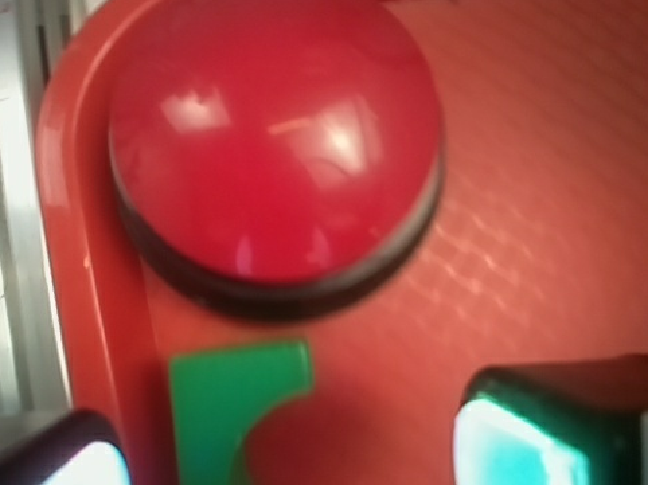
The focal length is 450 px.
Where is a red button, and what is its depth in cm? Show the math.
Location: (276, 104)
Endpoints: (110, 128), (440, 128)
Apparent span = 440 - 110 = 330 px
Real span: about 7.0 cm
Distance = focal length * real span / apparent span = 450 * 7.0 / 330 = 9.5 cm
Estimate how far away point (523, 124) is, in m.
0.12
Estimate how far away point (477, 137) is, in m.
0.12
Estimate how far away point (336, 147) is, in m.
0.09
